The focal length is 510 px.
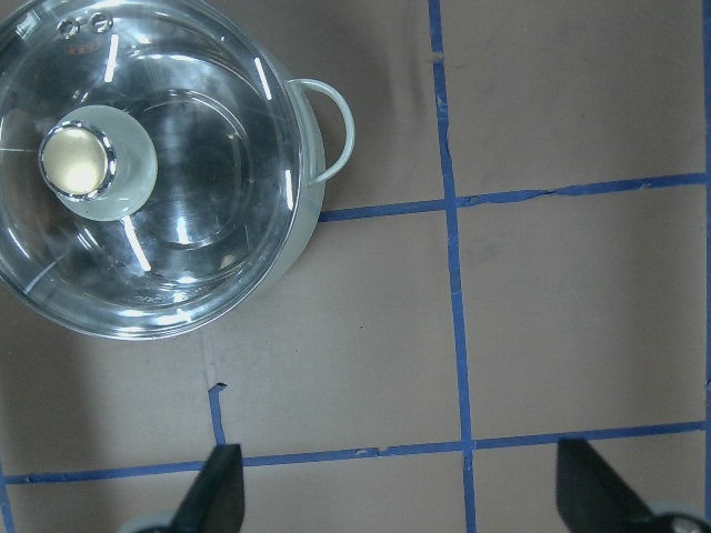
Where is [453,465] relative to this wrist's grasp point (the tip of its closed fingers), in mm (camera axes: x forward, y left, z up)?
(350, -80, -141)

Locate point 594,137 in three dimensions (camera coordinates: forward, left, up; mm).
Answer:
(459, -208, 113)

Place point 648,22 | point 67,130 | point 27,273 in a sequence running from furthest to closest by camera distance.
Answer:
point 648,22 → point 27,273 → point 67,130

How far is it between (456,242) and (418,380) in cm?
13.8

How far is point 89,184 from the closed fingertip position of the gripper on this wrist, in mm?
232

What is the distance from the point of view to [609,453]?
1.649 ft

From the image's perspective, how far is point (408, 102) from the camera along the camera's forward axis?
0.46m

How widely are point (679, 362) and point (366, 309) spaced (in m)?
0.30

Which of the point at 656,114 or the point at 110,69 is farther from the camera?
the point at 656,114

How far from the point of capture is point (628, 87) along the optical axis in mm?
452

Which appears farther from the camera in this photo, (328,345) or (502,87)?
(328,345)

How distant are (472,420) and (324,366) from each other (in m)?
0.15

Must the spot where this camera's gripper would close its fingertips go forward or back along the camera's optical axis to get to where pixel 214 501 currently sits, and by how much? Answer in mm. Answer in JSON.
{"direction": "back", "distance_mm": 40}

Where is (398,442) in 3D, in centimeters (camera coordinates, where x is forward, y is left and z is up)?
(50.8, -3.6, -17.8)

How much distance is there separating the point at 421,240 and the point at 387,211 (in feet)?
0.14

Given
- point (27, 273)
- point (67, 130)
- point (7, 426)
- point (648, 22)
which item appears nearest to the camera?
point (67, 130)

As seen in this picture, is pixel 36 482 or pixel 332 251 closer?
pixel 332 251

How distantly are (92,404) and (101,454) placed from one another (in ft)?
0.18

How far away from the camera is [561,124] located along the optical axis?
0.46 m

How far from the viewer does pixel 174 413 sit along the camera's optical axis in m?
0.51

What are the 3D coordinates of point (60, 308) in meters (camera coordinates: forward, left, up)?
(0.362, 0.213, -0.032)

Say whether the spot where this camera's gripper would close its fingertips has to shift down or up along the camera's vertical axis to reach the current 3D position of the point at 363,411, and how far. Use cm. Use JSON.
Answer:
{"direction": "down", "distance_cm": 8.6}

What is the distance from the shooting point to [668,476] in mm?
503

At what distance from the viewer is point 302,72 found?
0.46 metres

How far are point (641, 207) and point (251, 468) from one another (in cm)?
45.1

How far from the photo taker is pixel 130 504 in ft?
1.73

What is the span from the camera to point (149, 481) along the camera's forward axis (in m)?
0.52
